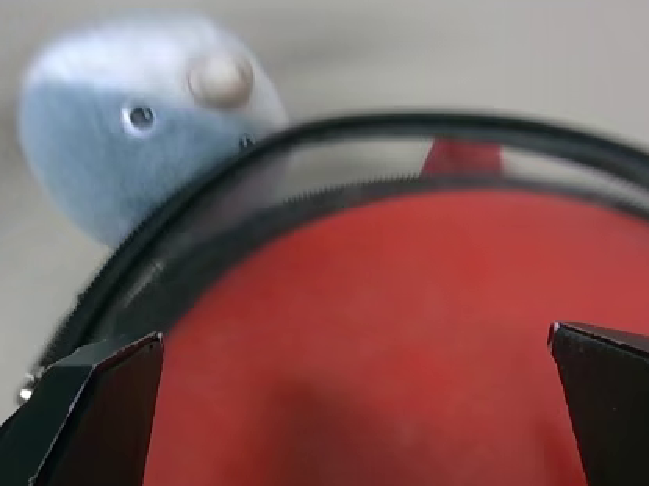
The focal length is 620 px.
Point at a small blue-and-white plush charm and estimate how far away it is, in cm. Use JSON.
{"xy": [135, 102], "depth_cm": 16.8}
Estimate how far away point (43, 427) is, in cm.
6.7
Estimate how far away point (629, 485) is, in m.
0.080
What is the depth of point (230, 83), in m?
0.173
